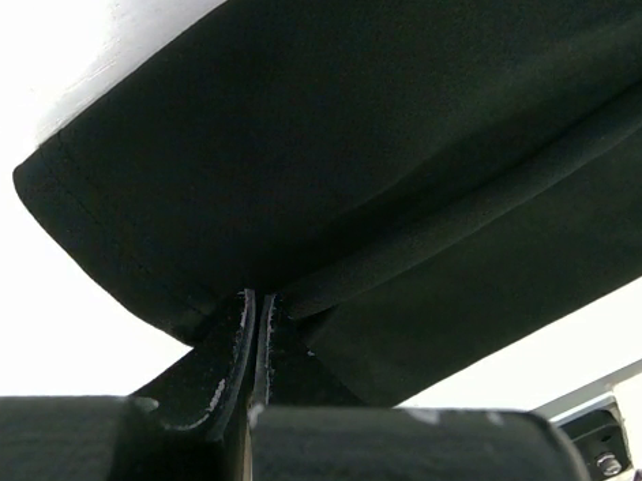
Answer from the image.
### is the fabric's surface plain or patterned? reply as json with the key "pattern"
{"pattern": "plain"}

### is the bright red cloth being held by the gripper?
the cloth is dark, nearly black, not red

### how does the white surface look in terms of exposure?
very bright, mostly overexposed

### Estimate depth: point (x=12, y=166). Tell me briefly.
Somewhere near 0.145 metres.

